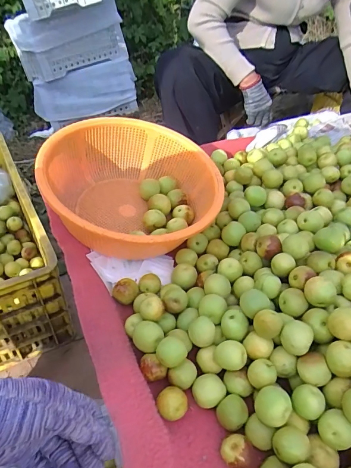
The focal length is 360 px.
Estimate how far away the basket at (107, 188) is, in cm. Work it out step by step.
Edges: (37, 185), (224, 185)
Actual size ≈ 29.2 cm
Size in pixels = 224 − 37 = 187 px
Depth = focal length × actual size / size in pixels = 360 × 29.2 / 187 = 56.2 cm
